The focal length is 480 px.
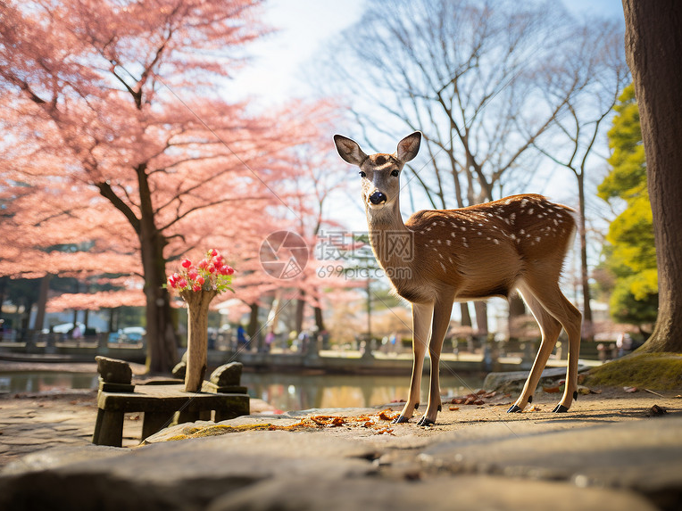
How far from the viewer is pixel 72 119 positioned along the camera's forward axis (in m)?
10.8

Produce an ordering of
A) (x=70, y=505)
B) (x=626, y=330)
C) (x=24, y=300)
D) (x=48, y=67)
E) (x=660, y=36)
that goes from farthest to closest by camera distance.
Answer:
1. (x=24, y=300)
2. (x=626, y=330)
3. (x=48, y=67)
4. (x=660, y=36)
5. (x=70, y=505)

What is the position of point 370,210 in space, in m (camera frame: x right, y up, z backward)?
(0.23, 0.37, -3.89)

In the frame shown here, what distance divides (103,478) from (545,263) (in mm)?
3502

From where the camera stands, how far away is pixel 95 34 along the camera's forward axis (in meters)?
10.6

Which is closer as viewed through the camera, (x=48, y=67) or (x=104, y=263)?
(x=48, y=67)

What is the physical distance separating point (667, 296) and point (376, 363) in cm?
1536

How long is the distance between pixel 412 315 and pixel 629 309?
746 inches

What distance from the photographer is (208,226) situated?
609 inches

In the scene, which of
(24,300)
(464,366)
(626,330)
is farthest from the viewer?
(24,300)

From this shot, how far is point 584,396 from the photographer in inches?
178

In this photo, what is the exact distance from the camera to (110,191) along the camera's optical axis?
12.5m

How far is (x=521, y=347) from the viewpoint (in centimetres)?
1997

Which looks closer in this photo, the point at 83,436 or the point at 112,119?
the point at 83,436

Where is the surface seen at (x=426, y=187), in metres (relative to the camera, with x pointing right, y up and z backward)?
(3.46, 2.76, -19.68)

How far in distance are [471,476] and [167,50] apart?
530 inches

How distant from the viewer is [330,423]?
3492 millimetres

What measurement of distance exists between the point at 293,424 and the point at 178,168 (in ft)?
38.6

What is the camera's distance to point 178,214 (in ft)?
46.7

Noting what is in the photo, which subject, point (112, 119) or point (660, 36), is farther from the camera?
point (112, 119)

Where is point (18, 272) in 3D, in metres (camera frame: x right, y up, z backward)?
(-9.71, -0.51, -14.44)

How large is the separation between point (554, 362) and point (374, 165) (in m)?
16.3

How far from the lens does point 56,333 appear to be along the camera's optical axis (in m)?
23.9
